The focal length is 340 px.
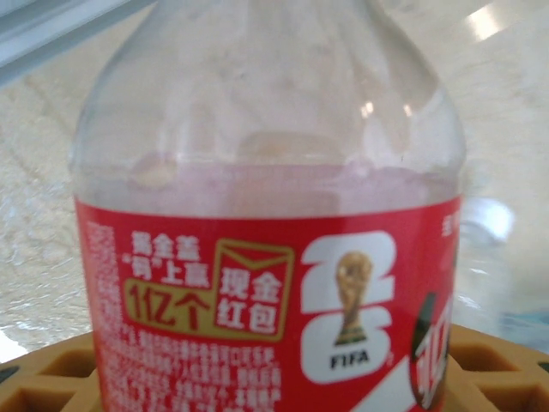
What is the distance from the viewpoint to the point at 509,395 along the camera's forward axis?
5.4 centimetres

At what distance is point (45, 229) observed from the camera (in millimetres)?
159

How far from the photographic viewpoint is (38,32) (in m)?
0.162

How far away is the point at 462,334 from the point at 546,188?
11.68 inches

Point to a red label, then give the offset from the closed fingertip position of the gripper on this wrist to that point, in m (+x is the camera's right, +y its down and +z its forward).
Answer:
(266, 257), offset (-0.001, -0.027, -0.049)

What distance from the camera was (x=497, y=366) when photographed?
0.063m

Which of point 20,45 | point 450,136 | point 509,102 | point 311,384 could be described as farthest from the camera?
point 509,102

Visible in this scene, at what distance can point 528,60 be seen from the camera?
283 mm

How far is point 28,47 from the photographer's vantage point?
160 millimetres

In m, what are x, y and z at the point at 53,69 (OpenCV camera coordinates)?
(-0.107, -0.066, 0.163)

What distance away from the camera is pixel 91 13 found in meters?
0.171

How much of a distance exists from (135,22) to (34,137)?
0.261ft

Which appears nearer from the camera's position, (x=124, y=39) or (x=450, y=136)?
(x=124, y=39)

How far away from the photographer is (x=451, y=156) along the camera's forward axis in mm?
242

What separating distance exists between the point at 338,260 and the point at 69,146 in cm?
16.4

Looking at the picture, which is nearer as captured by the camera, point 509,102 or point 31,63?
point 31,63

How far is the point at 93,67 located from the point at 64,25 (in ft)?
0.078

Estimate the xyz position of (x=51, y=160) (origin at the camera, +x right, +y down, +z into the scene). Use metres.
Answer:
(-0.107, -0.021, 0.161)
